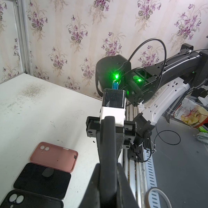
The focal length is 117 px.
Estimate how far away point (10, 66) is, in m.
0.710
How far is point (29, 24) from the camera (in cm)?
68.6
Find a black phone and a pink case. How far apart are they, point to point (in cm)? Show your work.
Black phone: at (42, 180), depth ≈ 35.5 cm
Pink case: at (55, 155), depth ≈ 42.4 cm
Offset across the image ≈ 4.2 cm
Depth offset = 42.4 − 35.5 = 6.9 cm
Distance = √(offset across the image² + depth offset²) = √(4.2² + 6.9²) = 8.1 cm
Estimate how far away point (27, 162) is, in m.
0.386
